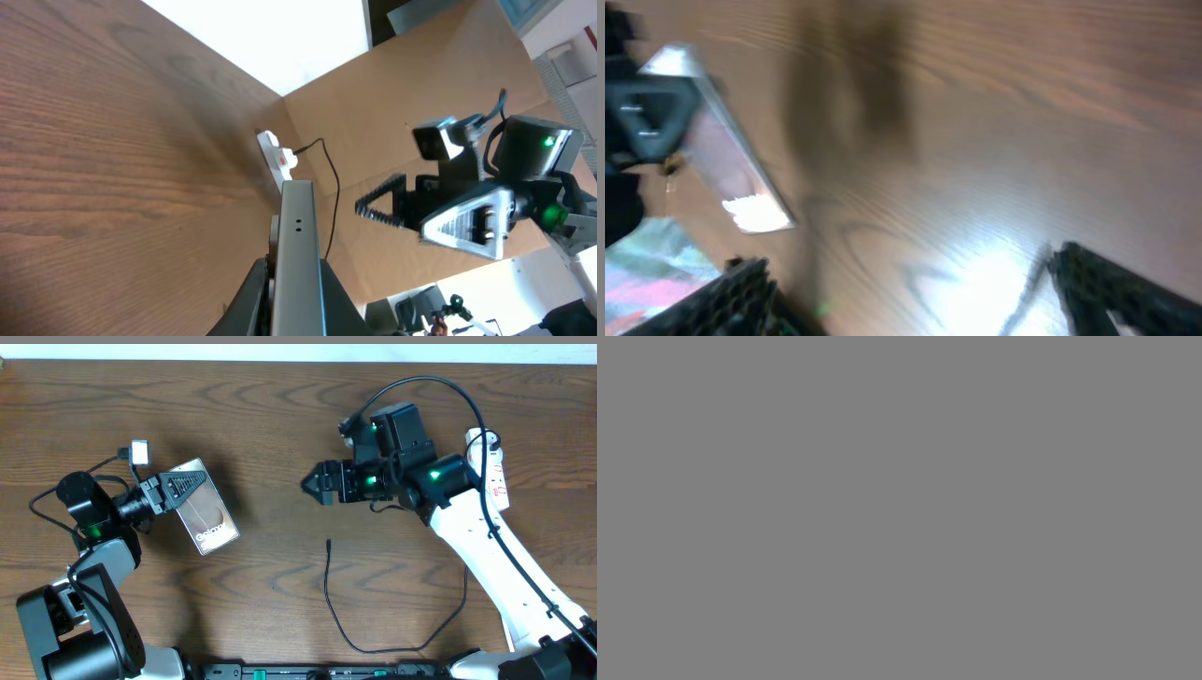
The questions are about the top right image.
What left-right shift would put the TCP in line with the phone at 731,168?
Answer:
13.8 centimeters to the left
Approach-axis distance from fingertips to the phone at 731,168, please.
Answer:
14.8 centimeters
